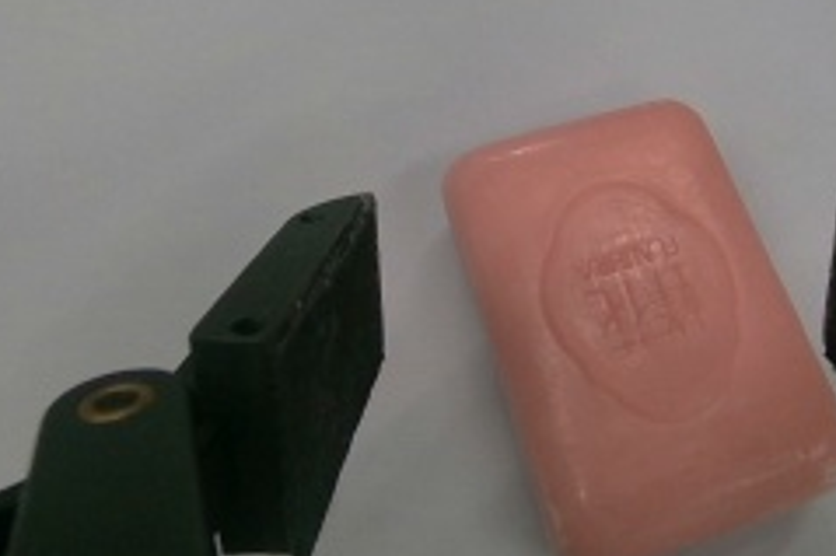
Q1. In the real world, how wide is the pink soap bar at pixel <680, 424>?
[A] 5.0 centimeters [B] 2.4 centimeters
A1. [A]

Q2. Sanity check: how long is the pink soap bar at pixel <680, 424> really?
[A] 4.0 centimeters [B] 14.7 centimeters [C] 2.1 centimeters [D] 7.6 centimeters
A2. [D]

